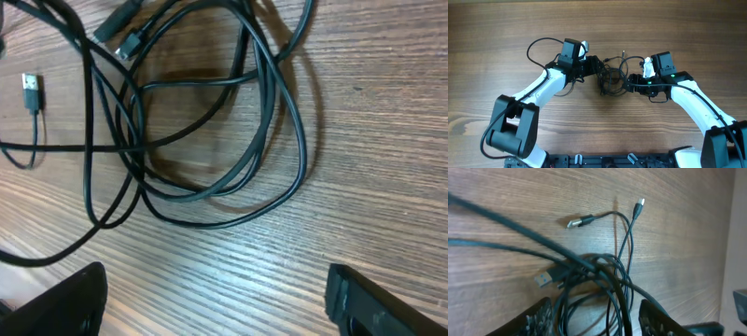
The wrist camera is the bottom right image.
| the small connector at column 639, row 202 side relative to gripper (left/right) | right |
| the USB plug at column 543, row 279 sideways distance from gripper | left by 5.4 cm |
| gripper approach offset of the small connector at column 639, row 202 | 18.1 cm |
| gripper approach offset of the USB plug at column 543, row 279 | 5.5 cm |
